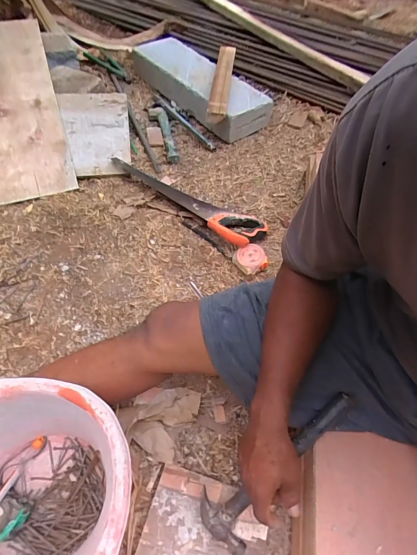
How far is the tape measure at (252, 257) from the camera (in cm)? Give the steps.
Edge pixels: (235, 265), (263, 249)
Real span ≈ 8.3 cm
Apparent span = √((263 − 235)² + (265 − 249)²) = 32 px
Focal length ≈ 330 px
Distance from the camera = focal length × real span ÷ apparent span = 330 × 8.3 ÷ 32 = 85.6 cm
